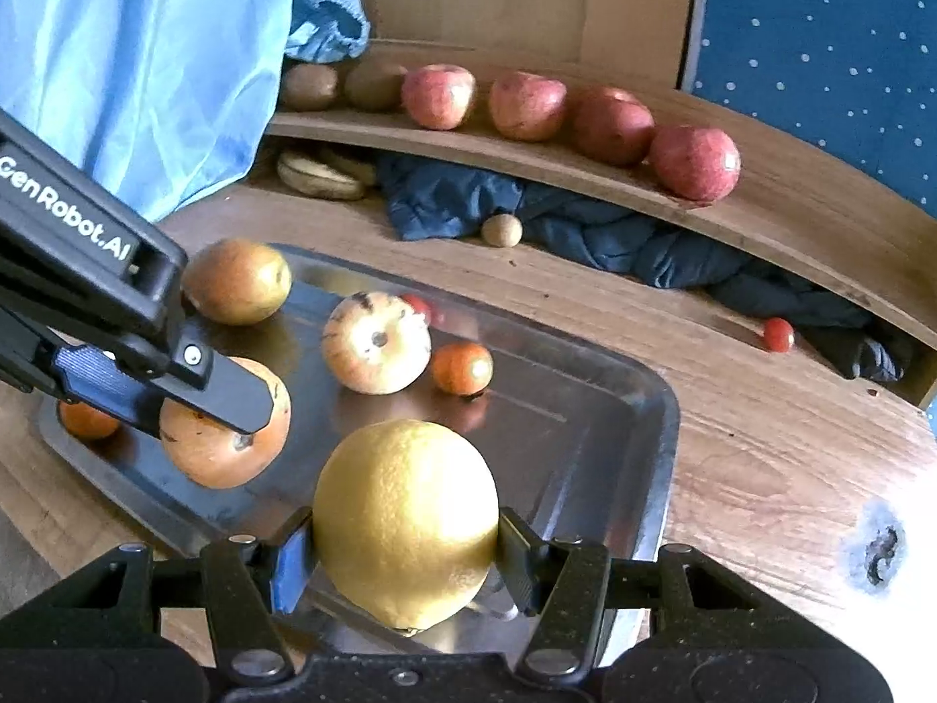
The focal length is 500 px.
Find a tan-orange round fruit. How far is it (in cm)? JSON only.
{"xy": [461, 368], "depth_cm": 23.9}
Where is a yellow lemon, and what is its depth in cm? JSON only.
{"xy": [405, 496], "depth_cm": 11.6}
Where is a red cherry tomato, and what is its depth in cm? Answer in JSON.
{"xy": [778, 336], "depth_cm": 28.3}
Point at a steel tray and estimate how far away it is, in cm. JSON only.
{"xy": [573, 430], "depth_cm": 23.9}
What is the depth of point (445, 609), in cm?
11.8
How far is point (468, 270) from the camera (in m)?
0.34
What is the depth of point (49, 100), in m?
0.26
